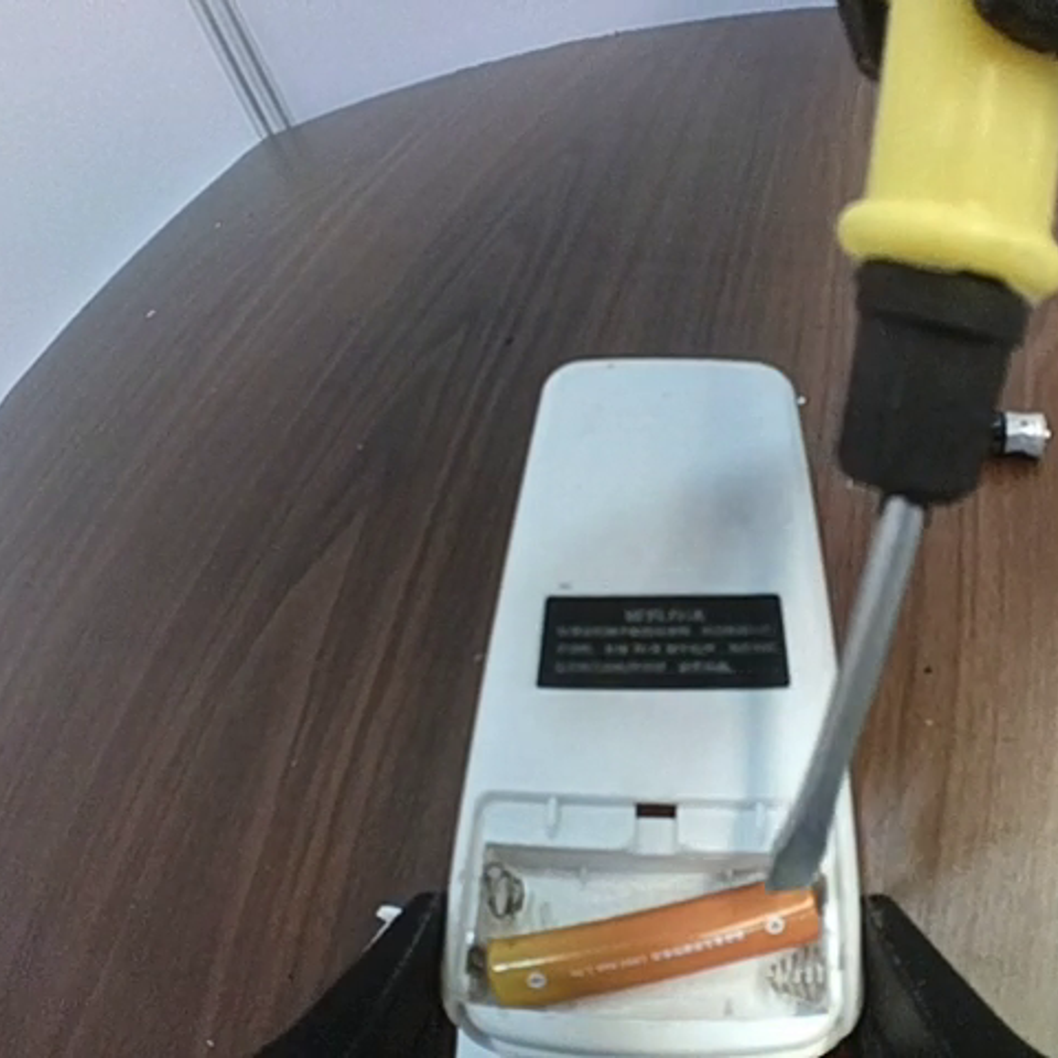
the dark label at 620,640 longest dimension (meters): 0.036
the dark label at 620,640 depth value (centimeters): 11.0
